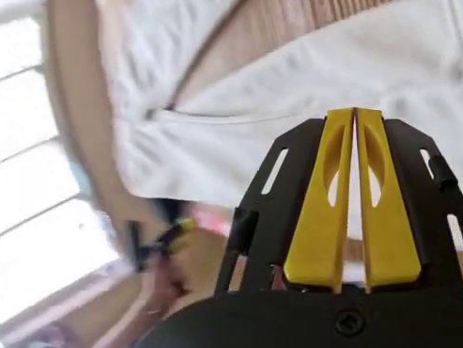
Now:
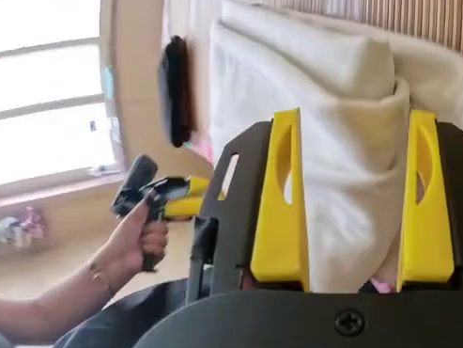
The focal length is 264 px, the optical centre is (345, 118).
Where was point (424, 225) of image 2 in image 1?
moved
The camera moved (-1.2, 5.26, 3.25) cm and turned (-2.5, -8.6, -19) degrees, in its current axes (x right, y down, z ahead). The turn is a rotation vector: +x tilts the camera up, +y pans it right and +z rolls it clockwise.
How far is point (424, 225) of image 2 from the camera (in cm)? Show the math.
Same point in image 1: it moved, so can't triangulate
Depth by eye ≈ 7.0 cm
